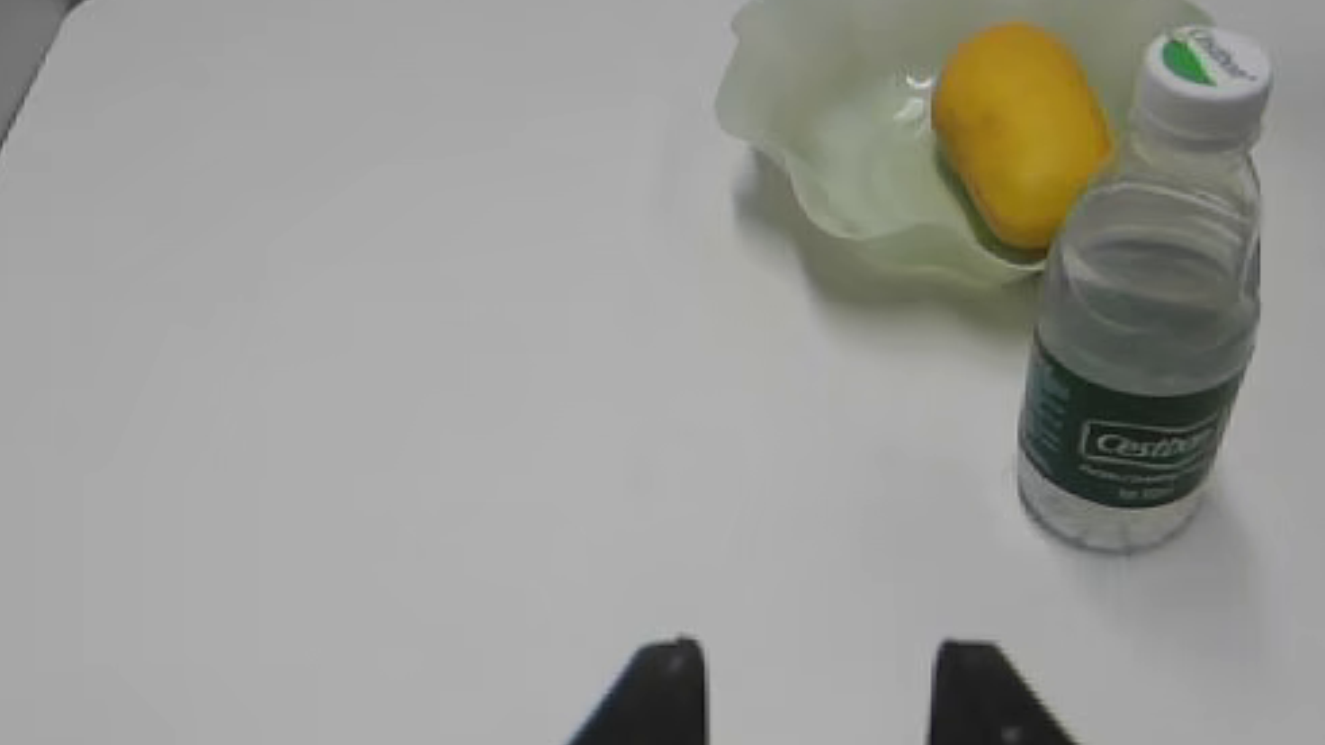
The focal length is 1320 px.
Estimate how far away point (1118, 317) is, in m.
0.360
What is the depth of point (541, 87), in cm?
61.0
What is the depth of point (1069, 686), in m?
0.396
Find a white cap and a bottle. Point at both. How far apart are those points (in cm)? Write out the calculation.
White cap: pixel (1202, 87), depth ≈ 31.7 cm
Bottle: pixel (1148, 317), depth ≈ 35.7 cm
Gap across the image ≈ 5.2 cm
Depth gap = 35.7 - 31.7 = 4.0 cm
Total distance = √(gap across the image² + depth gap²) = √(5.2² + 4.0²) = 6.6 cm
